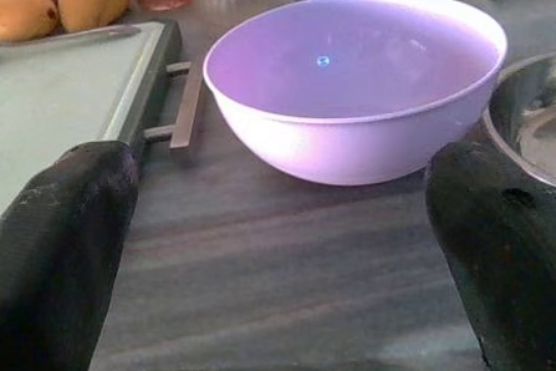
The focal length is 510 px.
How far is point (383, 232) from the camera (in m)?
0.22
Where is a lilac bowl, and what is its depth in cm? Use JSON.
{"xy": [353, 80], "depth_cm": 28.5}
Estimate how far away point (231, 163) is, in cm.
27.8
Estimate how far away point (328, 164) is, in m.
0.21
